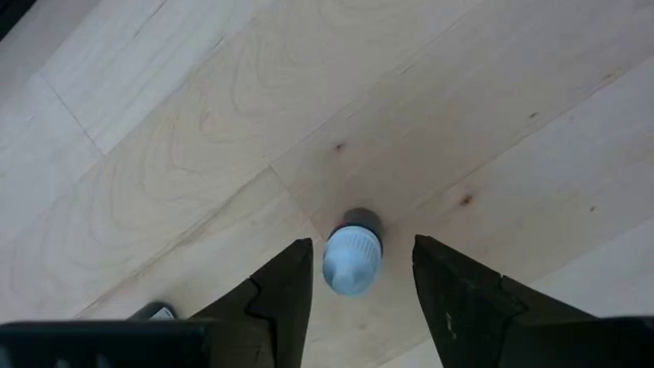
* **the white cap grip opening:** 2 centimetres
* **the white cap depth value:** 10 centimetres
